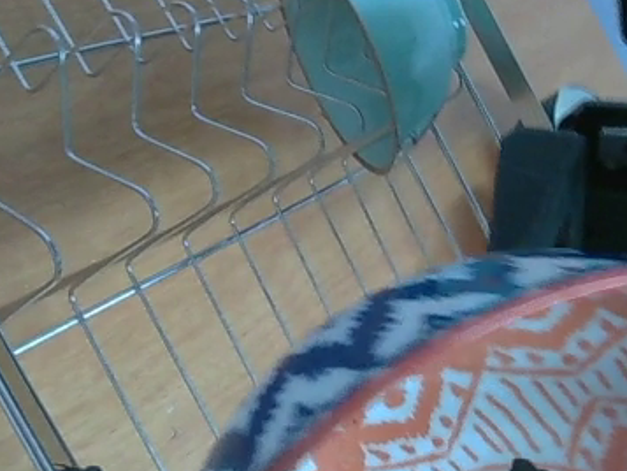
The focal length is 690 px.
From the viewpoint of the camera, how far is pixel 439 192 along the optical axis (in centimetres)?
48.4

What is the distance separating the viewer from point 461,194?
1.634ft

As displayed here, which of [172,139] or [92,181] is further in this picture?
[172,139]

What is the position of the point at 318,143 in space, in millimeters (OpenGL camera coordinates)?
(3, 56, -425)

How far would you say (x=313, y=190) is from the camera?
1.332ft

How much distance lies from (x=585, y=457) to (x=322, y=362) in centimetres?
8.3

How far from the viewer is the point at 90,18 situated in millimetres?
355

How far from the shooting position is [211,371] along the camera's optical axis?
33.1 centimetres

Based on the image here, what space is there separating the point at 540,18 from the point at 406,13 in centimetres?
41.0

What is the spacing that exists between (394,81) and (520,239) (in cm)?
15.6

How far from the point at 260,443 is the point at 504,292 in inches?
1.31

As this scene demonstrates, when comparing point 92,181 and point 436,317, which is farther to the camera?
point 92,181

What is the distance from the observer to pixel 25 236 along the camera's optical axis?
0.977 ft

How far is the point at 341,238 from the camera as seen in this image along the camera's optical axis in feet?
1.356

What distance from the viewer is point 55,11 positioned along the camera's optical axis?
34.3 centimetres

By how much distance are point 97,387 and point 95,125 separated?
127 mm

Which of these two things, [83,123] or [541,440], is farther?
[83,123]

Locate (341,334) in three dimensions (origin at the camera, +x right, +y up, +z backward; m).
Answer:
(0.003, -0.012, -0.086)

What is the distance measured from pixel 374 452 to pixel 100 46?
11.38 inches

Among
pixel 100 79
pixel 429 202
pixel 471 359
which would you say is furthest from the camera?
pixel 429 202

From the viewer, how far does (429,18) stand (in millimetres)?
313

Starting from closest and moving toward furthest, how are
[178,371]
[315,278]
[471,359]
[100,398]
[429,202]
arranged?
[471,359] < [100,398] < [178,371] < [315,278] < [429,202]

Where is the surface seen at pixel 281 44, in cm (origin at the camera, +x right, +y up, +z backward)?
(-2.0, 11.9, -43.3)
